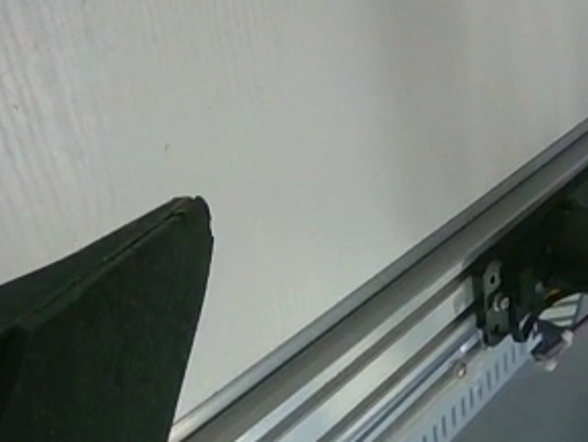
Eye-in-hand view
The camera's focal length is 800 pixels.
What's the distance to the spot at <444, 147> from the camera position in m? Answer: 0.482 metres
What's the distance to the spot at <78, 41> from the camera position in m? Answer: 0.303 metres
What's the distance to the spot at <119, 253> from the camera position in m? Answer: 0.120 metres
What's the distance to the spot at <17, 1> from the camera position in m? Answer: 0.284 metres
